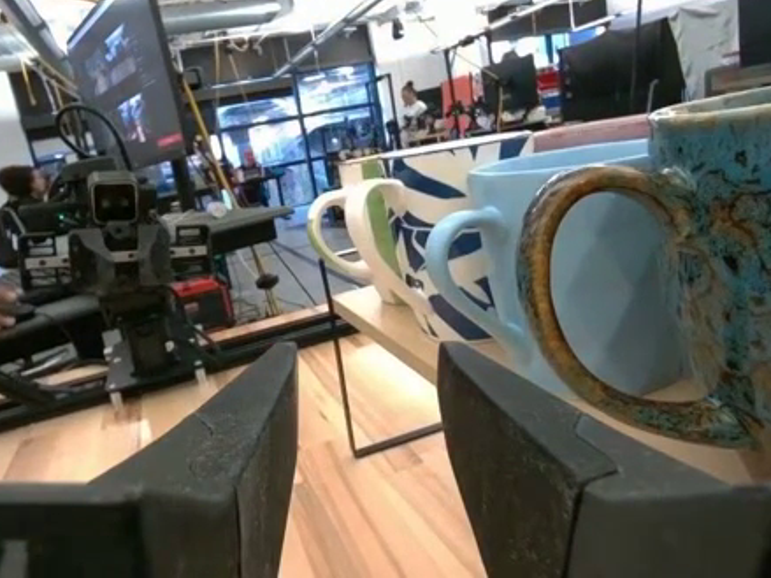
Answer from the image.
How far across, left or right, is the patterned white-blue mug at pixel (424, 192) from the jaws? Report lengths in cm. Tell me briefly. Approximately 4.2 cm right.
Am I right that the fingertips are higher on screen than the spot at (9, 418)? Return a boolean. True.
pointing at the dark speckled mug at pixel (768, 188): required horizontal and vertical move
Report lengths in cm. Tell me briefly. About 8.7 cm right and 2.8 cm up.
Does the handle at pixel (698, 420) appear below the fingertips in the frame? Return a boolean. True.
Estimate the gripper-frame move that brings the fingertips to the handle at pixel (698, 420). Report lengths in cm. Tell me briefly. It's 9.0 cm right, 3.6 cm down and 3.1 cm forward.
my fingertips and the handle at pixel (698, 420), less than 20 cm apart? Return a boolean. true
